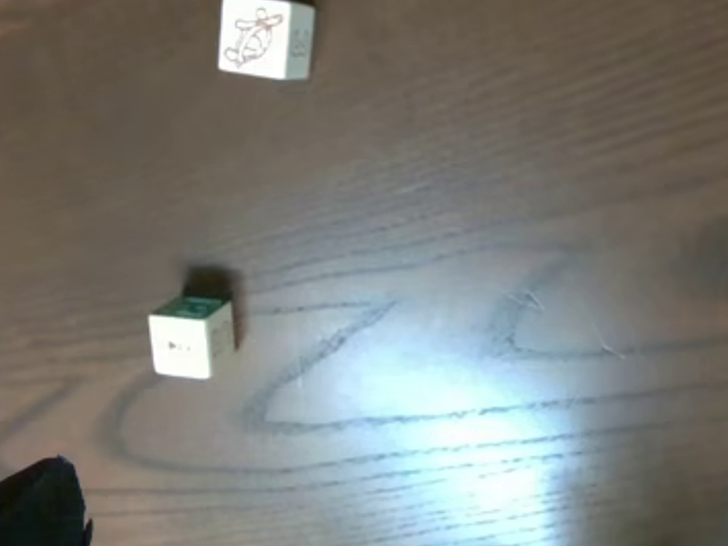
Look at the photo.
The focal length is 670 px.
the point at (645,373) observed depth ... 29.1cm
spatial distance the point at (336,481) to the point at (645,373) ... 16.8cm
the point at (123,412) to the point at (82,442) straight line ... 3.9cm
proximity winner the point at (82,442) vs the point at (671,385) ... The point at (671,385)
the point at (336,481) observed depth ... 35.5cm
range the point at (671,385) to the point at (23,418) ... 36.1cm
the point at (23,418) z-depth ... 40.5cm
